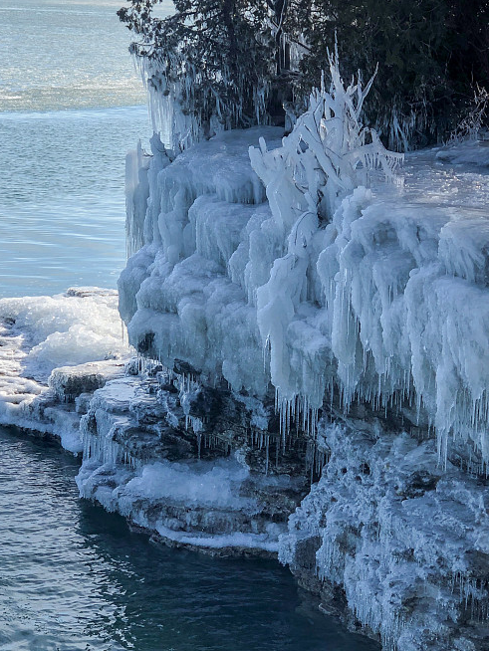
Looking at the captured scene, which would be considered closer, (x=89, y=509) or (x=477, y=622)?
(x=477, y=622)

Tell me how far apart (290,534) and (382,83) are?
757cm

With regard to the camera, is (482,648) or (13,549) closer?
(482,648)

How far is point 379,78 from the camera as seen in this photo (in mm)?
17727

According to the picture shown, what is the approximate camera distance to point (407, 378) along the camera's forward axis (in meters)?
11.9

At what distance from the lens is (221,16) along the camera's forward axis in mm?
20282

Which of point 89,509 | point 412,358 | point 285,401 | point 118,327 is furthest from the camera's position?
point 118,327

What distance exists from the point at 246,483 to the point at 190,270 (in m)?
3.31

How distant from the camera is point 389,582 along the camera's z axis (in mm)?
12463

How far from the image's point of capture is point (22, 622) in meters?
14.0

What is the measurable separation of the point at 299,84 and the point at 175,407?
597 centimetres

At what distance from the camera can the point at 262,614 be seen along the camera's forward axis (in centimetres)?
1429

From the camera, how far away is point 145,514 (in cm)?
1652

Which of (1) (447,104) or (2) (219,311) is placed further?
(1) (447,104)

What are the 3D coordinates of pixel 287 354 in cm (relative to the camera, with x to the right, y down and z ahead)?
(52, 36, 1315)

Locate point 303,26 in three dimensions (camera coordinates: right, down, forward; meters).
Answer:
(1.06, -5.39, 19.47)

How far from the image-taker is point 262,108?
20.5 m

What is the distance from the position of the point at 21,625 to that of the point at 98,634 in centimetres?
101

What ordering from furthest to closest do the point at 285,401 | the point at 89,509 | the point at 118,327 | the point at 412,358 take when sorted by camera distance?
the point at 118,327 → the point at 89,509 → the point at 285,401 → the point at 412,358

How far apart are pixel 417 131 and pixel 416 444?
6534 mm

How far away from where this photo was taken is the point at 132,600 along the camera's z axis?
1466 centimetres

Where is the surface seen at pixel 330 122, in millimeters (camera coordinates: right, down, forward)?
(1106, -2615, 13939)

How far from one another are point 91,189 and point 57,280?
12.8 metres
